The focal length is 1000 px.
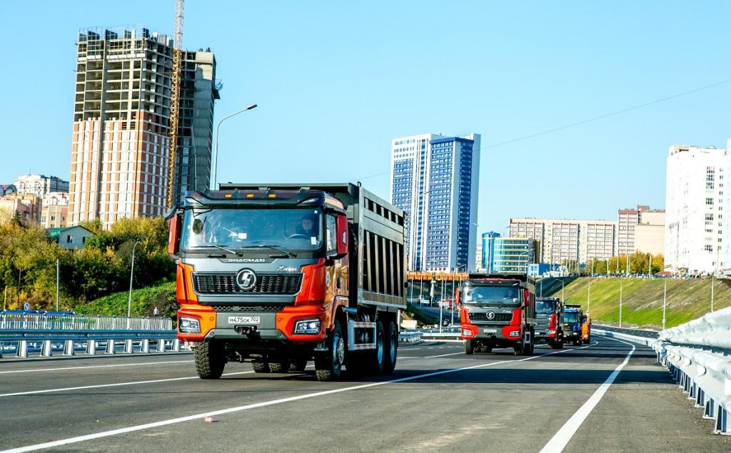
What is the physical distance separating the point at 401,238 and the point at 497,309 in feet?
46.5

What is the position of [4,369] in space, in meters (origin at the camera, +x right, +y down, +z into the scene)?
(-6.89, 2.72, 19.11)

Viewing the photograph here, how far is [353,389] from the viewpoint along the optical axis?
15016 millimetres

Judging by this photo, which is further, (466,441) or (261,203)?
(261,203)

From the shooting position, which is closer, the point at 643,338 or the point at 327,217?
the point at 327,217

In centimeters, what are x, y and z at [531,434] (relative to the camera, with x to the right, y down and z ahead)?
(159, 200, 959)

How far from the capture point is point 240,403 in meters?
12.0

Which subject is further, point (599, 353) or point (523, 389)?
point (599, 353)

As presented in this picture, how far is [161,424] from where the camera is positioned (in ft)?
30.8

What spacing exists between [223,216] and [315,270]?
1.79 metres

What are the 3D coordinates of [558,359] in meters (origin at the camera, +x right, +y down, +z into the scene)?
(6.56, 4.51, 34.03)

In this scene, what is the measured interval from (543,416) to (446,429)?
222 cm

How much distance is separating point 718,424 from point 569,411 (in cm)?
257

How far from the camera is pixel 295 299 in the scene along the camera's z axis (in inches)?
615

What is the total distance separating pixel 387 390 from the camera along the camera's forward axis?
1513 centimetres

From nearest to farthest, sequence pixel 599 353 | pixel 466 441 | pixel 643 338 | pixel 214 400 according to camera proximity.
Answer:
pixel 466 441 < pixel 214 400 < pixel 599 353 < pixel 643 338

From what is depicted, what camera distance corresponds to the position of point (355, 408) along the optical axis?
11.8m

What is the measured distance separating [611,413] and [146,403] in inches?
222

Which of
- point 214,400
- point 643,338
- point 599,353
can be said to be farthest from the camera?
point 643,338

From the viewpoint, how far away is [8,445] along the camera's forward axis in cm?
762

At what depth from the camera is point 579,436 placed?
962cm

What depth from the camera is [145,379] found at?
1662 cm

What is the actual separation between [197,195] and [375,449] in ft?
29.4
